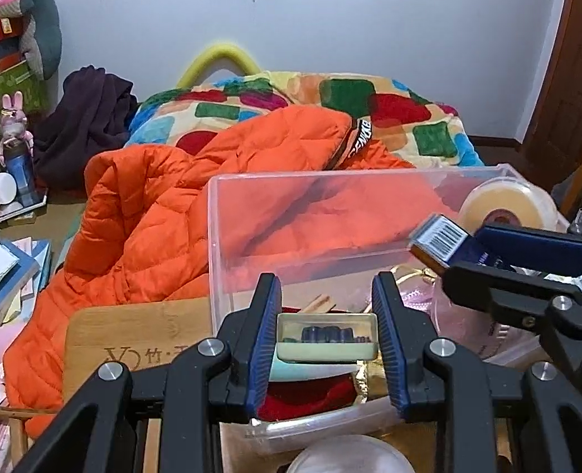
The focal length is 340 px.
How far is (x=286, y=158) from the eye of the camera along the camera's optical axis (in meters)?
0.326

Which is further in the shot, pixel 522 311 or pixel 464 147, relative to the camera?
pixel 464 147

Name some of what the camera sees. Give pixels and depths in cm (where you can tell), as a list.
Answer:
- wooden table (127, 337): 20.3 cm
- orange jacket (161, 226): 30.8 cm
- small green case (326, 337): 11.1 cm
- clear plastic bin (272, 192)

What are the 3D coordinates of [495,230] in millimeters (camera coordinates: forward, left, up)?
(129, -87, 1)

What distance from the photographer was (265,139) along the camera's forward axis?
0.336 m

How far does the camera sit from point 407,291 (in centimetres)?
19.6

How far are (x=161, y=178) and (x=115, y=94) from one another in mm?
674

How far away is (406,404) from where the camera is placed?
0.066 metres

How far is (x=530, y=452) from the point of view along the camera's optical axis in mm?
48

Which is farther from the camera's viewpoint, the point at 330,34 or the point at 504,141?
the point at 504,141

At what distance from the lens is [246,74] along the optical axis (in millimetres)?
1565

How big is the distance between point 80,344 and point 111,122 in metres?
0.757

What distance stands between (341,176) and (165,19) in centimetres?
157.6

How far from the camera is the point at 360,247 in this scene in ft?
0.915

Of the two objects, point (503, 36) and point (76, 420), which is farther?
point (503, 36)

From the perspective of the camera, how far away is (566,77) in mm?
1528

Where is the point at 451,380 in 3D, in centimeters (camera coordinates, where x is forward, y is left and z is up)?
(6.5, -3.4, -3.3)

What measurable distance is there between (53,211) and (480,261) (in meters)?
0.907
